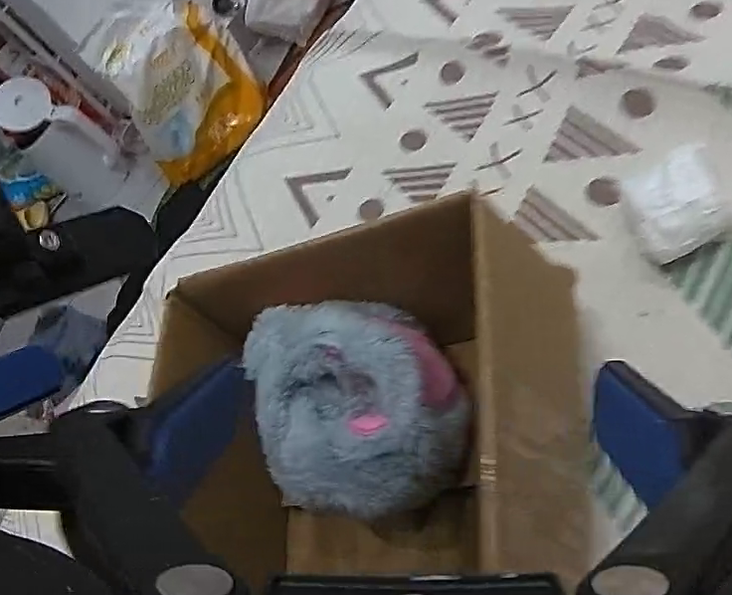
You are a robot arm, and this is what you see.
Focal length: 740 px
Has pixel <641, 409> got more than 7 cm of space between it and the camera?
yes
Tell me if pixel <199, 164> is farther away than pixel <496, 191>.
yes
Estimate how far from the lens pixel <512, 346> is. No need to be exact.
The depth is 23 cm.
Tell me the distance from the viewpoint to pixel <429, 158>. No need to be exact.
40 cm or so.
Estimate the distance between the camera and pixel <616, 83>. No need to be exact.
Depth: 34 cm.
